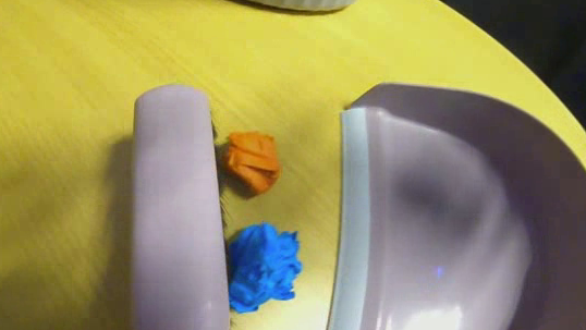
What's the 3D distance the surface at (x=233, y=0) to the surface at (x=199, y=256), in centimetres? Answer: 26.2 cm
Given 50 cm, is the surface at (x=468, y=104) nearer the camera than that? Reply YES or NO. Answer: YES
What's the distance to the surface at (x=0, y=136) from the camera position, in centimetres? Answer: 15.3 cm
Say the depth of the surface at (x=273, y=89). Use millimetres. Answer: 230 mm
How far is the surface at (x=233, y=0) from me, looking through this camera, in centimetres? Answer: 27.7 cm
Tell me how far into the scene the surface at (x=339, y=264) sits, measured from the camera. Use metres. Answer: 0.183 m
